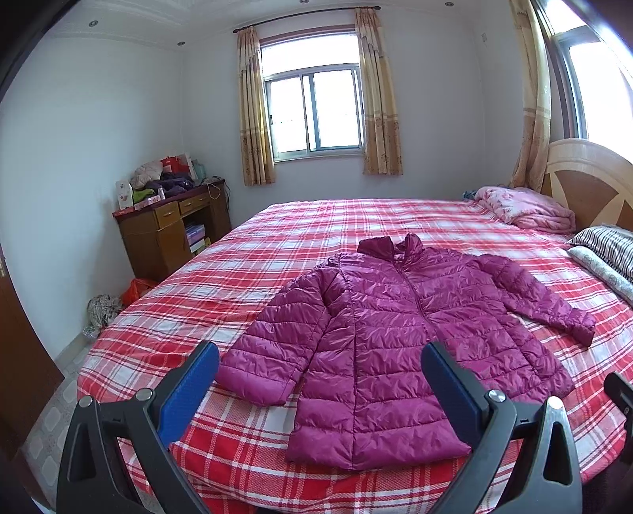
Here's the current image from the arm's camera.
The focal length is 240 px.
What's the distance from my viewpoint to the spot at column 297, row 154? 7.4 feet.
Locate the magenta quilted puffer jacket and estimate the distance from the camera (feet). column 400, row 340, 1.2 feet
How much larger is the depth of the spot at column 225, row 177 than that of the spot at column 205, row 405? 6.9 feet.
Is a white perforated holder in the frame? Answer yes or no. No.
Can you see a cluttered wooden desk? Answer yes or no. Yes.
